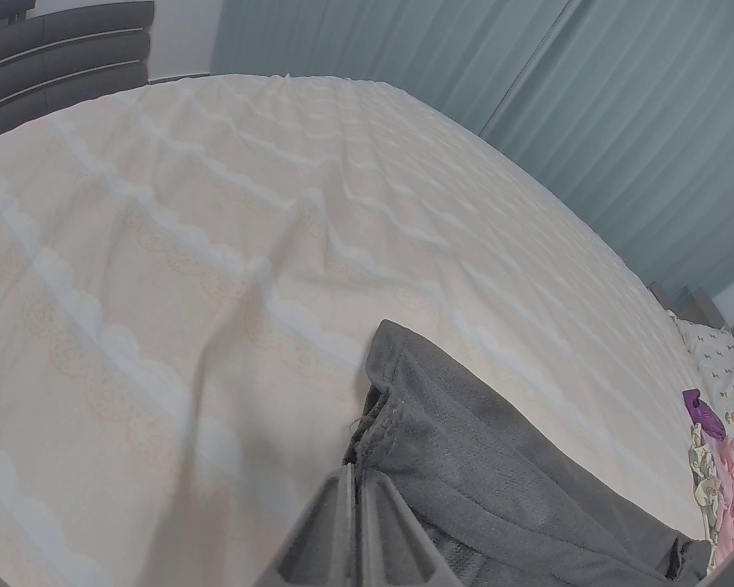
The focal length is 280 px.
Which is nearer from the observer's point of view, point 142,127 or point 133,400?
point 133,400

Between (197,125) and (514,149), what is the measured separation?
1382 mm

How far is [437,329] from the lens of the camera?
189 millimetres

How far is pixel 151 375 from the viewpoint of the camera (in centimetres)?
9.9

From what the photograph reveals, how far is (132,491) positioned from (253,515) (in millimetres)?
47

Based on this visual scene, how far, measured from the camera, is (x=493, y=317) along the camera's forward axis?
0.745 ft

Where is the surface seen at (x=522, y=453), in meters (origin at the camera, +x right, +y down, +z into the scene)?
(0.089, 0.088, 0.131)

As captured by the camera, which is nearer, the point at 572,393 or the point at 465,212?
the point at 572,393

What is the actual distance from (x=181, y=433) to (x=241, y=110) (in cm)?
37.3

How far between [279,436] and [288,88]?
0.535m

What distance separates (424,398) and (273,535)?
89 mm

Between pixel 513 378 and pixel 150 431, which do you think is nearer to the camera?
pixel 150 431

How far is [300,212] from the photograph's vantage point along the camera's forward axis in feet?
0.701

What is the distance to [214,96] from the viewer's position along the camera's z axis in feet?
0.980

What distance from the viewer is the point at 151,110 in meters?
0.230

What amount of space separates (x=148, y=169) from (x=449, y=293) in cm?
26.2

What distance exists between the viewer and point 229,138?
258mm

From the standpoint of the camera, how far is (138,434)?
0.082 meters

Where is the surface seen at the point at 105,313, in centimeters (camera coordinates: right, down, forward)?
(-12.6, 0.6, 10.5)

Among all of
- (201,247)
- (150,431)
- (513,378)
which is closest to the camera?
(150,431)

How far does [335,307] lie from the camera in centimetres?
16.6

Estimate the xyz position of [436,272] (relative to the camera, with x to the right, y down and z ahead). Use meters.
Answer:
(0.058, -0.018, 0.233)

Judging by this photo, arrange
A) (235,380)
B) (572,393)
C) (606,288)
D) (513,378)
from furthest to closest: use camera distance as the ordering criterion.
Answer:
1. (606,288)
2. (572,393)
3. (513,378)
4. (235,380)
